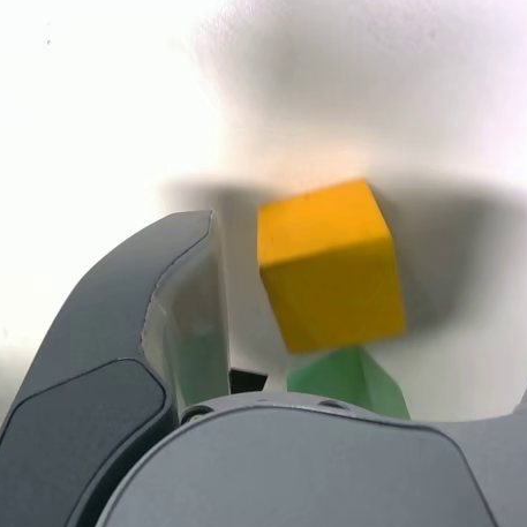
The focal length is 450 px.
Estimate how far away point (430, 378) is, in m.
0.21
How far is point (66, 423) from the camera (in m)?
0.07
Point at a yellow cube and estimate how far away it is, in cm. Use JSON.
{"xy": [330, 264], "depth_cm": 13.0}
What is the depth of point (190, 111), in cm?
15.2
